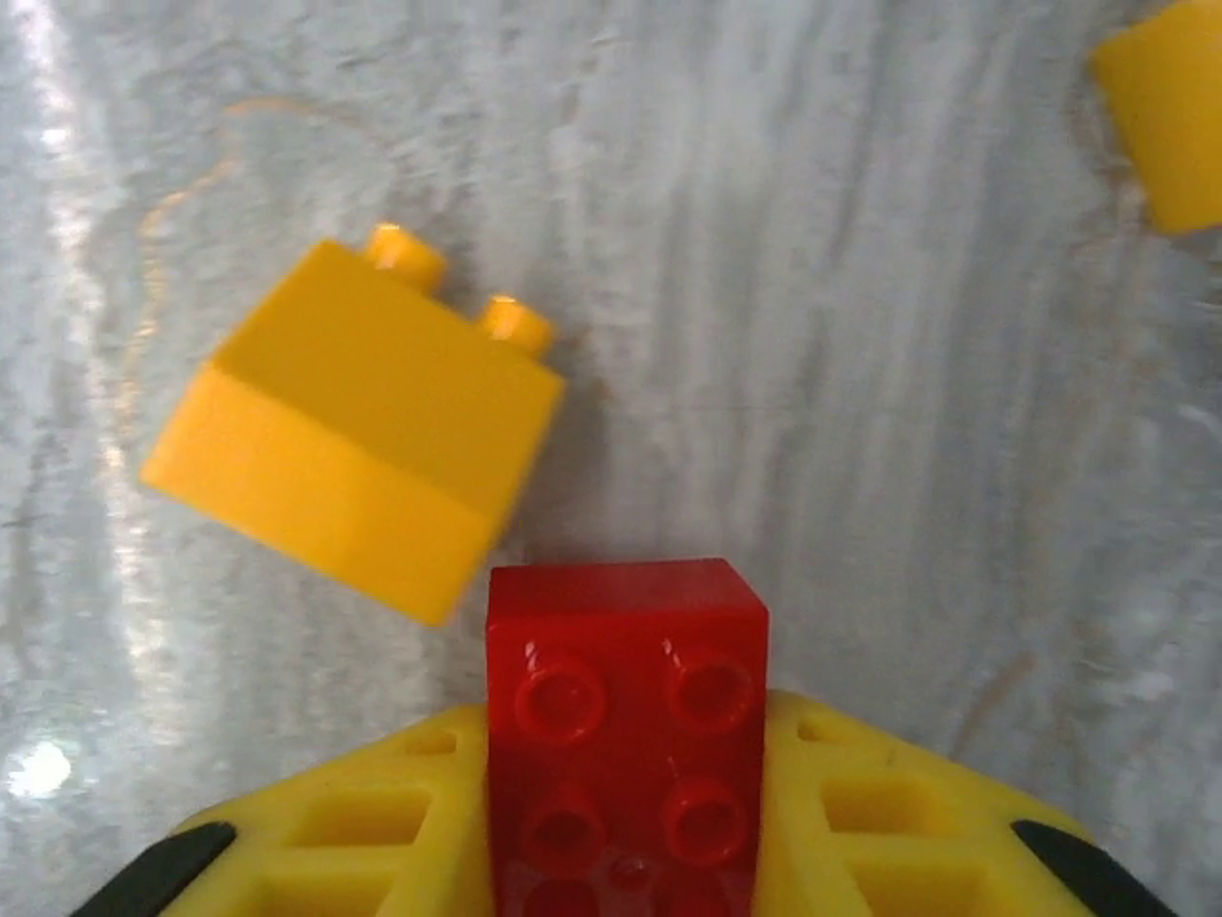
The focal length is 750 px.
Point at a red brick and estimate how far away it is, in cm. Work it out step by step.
Pixel: (627, 736)
Edges: (489, 738), (762, 738)
Size in pixels = 762 - 489 = 273 px
Physical size ≈ 3.0 cm
Distance = focal length * physical size / size in pixels = 750 * 3.0 / 273 = 8.2 cm
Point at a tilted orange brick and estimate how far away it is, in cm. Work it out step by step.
Pixel: (354, 430)
Edges: (230, 336), (522, 482)
Size in pixels = sqrt((522 - 230)^2 + (482 - 336)^2) = 326 px
Physical size ≈ 3.1 cm
Distance = focal length * physical size / size in pixels = 750 * 3.1 / 326 = 7.1 cm
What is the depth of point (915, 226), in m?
0.11
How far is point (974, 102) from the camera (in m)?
0.11
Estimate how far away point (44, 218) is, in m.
0.09
